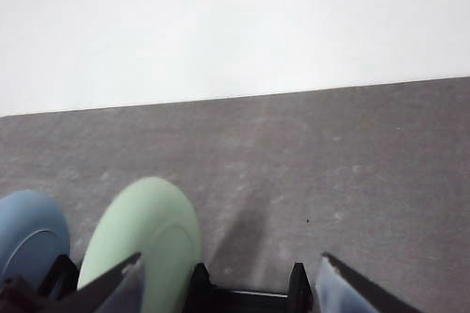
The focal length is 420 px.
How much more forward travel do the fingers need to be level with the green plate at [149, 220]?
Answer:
8.5 in.
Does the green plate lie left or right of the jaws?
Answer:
Left.
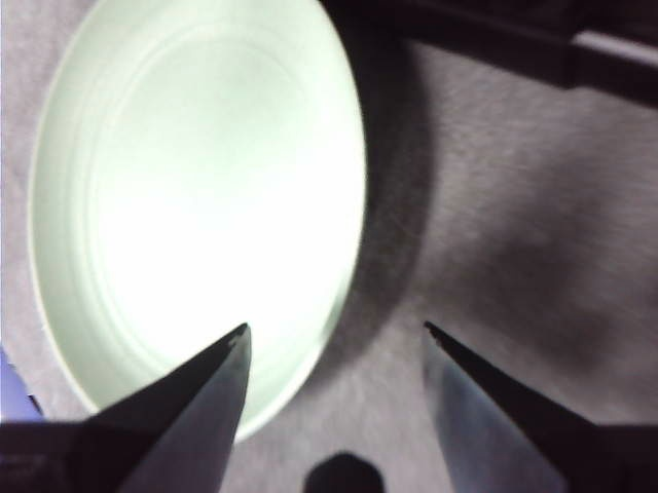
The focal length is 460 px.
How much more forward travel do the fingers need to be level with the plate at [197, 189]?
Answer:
3.7 in.
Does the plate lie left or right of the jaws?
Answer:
Left.
